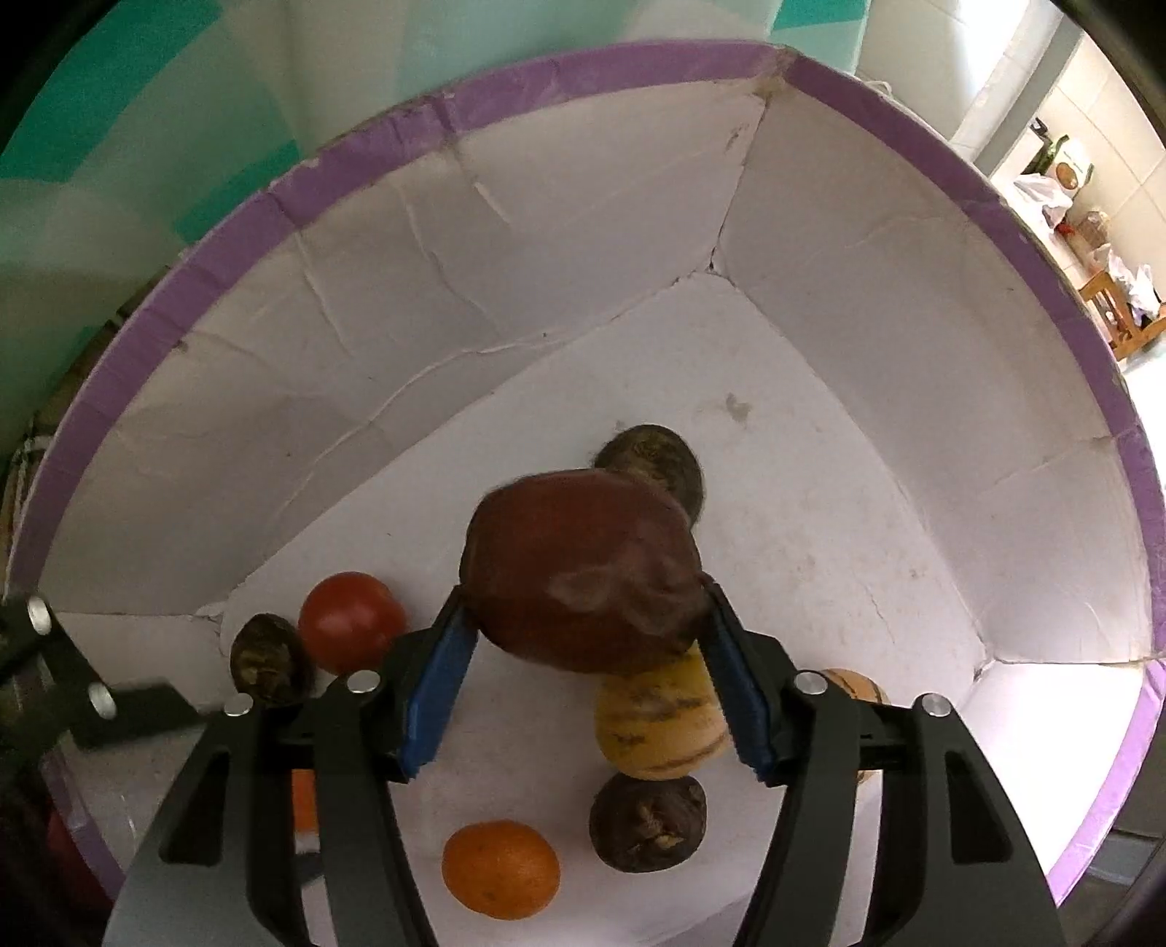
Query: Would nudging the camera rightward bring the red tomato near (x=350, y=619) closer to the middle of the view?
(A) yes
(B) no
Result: B
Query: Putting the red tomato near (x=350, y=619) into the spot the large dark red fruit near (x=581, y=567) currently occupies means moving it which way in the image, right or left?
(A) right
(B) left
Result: A
